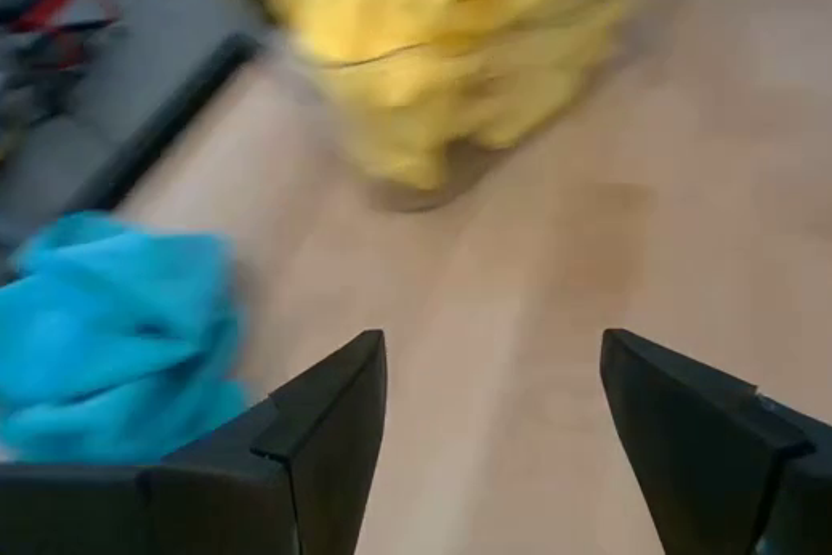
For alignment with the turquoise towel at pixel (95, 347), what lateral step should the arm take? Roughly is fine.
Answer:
Compared with the fingertips, the turquoise towel at pixel (95, 347) sits off to the side by 0.17 m left.
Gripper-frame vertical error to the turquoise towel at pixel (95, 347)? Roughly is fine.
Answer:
The TCP, moving up or down in the tool frame to center on the turquoise towel at pixel (95, 347), needs to go 0.06 m down.
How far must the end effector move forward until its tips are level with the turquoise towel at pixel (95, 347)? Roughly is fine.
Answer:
Along the tool axis, the turquoise towel at pixel (95, 347) sits beyond the tool tip by 0.11 m.
